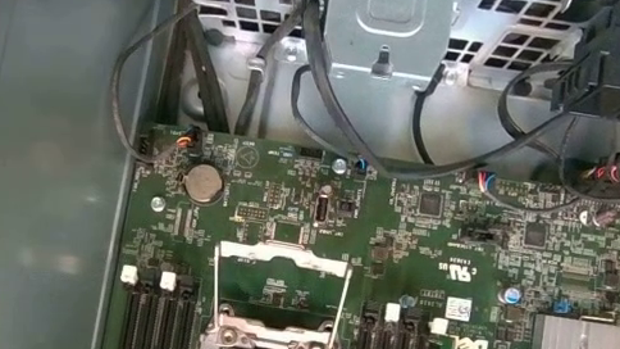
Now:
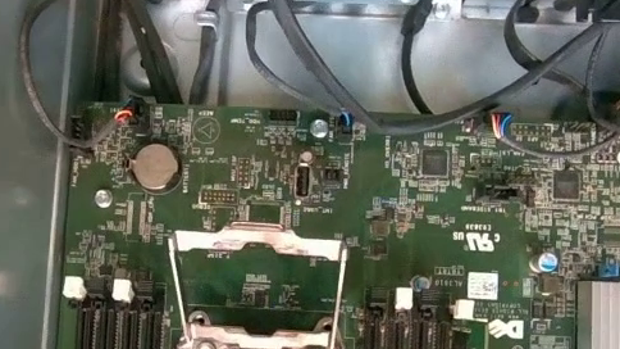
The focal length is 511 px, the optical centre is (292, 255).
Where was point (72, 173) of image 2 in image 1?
[134, 180]
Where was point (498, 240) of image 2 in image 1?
[475, 273]
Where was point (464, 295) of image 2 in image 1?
[442, 315]
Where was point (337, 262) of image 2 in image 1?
[343, 278]
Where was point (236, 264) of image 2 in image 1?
[261, 270]
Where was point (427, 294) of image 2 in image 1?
[411, 310]
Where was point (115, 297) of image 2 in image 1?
[162, 285]
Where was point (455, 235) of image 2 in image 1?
[440, 265]
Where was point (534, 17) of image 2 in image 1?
[527, 91]
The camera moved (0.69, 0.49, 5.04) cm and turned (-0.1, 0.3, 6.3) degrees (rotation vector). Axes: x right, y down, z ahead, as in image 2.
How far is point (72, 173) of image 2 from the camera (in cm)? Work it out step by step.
Same point in image 1: (134, 180)
Lens distortion: small
With the camera's turn undone = (134, 180) rotated by (0.1, -0.3, -6.3) degrees = (124, 197)
Parallax in x = 124 - 72 = 52 px
Pixels from centre = 124 - 292 = -168 px
Depth = (focal length * move right - pixels from centre * move ahead) / parallax = (511 * 0.69 - (-168) * 5.04) / 52 = (352.59 - (-846.72)) / 52 = 1199.31 / 52 = 23.1 cm
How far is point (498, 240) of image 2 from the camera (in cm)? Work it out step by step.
Same point in image 1: (475, 273)
Lens distortion: small
With the camera's turn undone = (475, 273) rotated by (0.1, -0.3, -6.3) degrees = (473, 252)
Parallax in x = 473 - 498 = -25 px
Pixels from centre = 473 - 292 = 181 px
Depth = (focal length * move right - pixels from centre * move ahead) / parallax = (511 * 0.69 - 181 * 5.04) / (-25) = (352.59 - 912.24) / (-25) = -559.65 / (-25) = 22.4 cm
